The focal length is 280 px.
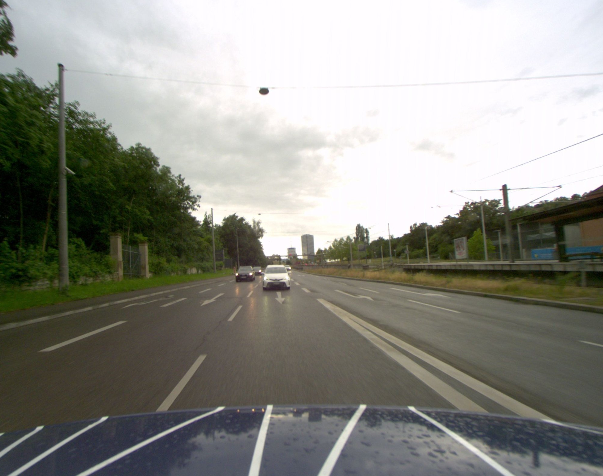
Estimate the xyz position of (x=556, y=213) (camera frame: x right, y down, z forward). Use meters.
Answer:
(13.99, -1.21, 17.32)

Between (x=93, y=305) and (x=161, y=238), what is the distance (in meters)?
25.7

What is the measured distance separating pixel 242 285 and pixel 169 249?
20232mm

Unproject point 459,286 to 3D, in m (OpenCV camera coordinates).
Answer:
(7.82, 2.51, 14.68)

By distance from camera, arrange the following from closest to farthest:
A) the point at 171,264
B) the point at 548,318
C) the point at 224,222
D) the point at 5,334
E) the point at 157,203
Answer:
the point at 5,334 < the point at 548,318 < the point at 171,264 < the point at 157,203 < the point at 224,222

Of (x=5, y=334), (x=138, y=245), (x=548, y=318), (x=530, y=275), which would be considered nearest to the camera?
(x=5, y=334)

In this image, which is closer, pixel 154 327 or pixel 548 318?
pixel 154 327

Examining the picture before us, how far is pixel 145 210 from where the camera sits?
33.4m

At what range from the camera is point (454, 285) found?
15.3 m

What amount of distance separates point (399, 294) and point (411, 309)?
4446mm

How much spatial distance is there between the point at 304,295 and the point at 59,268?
13.8 m

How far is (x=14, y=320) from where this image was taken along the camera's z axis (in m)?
7.86

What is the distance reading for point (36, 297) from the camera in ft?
35.4

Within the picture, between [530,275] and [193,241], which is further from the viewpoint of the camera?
[193,241]

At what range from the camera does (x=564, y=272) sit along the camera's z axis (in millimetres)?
15923

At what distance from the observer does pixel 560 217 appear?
56.8ft

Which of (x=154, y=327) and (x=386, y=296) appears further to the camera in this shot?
(x=386, y=296)

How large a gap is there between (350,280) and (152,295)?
53.4 ft

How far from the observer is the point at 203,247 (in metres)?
49.0

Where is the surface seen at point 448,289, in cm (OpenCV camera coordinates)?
(734, 267, 1483)

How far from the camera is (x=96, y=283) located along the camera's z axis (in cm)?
1637

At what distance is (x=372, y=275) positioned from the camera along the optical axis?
24315 millimetres

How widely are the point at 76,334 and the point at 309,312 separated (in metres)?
6.87
